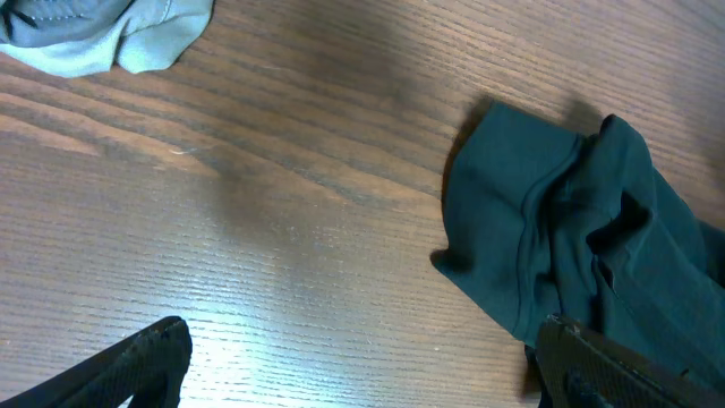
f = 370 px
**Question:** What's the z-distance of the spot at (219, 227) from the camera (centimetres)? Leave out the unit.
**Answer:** 20.7

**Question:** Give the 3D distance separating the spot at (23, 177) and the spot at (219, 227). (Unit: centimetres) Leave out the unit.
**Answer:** 9.7

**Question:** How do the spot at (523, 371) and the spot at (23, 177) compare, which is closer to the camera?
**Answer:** spot at (23, 177)

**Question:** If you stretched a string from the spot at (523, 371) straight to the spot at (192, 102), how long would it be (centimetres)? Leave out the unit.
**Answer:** 27.5

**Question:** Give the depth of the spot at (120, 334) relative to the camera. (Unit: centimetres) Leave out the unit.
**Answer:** 19.3

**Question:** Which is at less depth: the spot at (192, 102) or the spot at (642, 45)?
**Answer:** spot at (192, 102)

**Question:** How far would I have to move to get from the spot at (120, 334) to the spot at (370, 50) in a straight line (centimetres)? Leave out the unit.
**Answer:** 21.7

